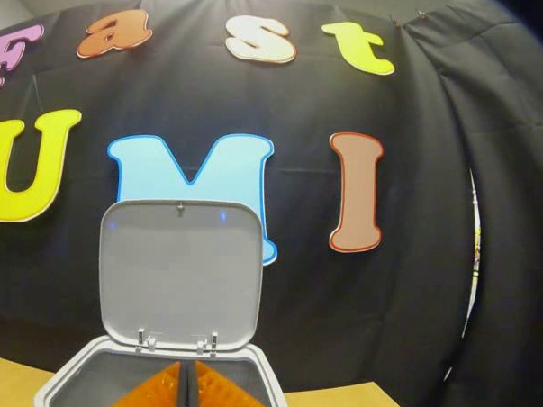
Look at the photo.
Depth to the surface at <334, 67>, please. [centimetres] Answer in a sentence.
The camera's distance to the surface at <334, 67> comes out to 67 cm.

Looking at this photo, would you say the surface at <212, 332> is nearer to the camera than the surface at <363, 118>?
yes

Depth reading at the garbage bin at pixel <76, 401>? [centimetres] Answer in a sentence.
From the lens, the garbage bin at pixel <76, 401> is about 16 cm away.

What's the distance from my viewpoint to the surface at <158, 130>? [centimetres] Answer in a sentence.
By my estimate, the surface at <158, 130> is 54 cm from the camera.

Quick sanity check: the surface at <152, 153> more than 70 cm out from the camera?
no

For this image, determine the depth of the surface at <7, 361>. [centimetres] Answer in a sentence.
From the viewpoint of this photo, the surface at <7, 361> is 39 cm away.

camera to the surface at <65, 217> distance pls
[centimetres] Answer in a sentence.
The surface at <65, 217> has a depth from the camera of 47 cm.

